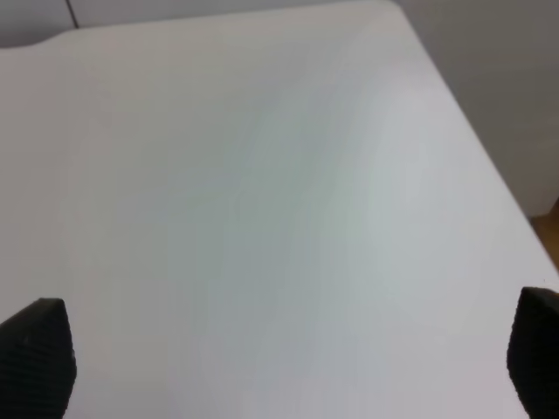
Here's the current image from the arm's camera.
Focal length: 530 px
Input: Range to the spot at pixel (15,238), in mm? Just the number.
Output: 388
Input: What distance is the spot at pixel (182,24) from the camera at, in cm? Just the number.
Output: 61.1
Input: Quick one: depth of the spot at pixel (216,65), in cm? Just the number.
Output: 55.7
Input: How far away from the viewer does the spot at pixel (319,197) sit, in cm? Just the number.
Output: 42.6
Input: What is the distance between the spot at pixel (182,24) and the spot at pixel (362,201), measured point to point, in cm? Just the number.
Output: 32.9
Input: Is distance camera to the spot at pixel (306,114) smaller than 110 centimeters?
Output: yes
